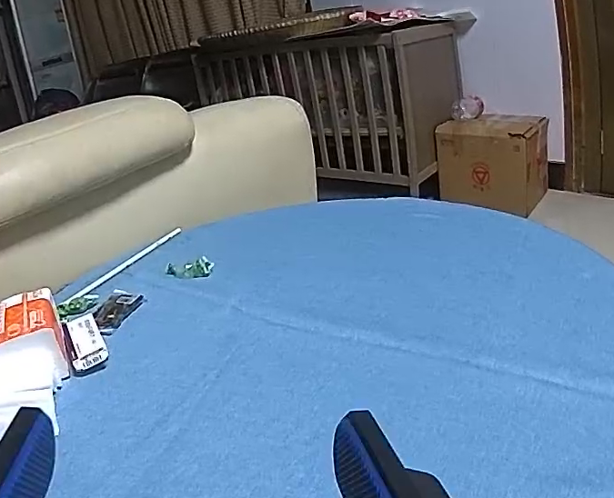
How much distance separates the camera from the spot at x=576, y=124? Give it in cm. 244 cm
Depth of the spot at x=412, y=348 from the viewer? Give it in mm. 586 mm
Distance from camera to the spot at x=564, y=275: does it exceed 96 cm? no
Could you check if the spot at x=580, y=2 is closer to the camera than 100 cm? no
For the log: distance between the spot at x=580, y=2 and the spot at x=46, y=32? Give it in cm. 401 cm
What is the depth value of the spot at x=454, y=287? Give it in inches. 27 in
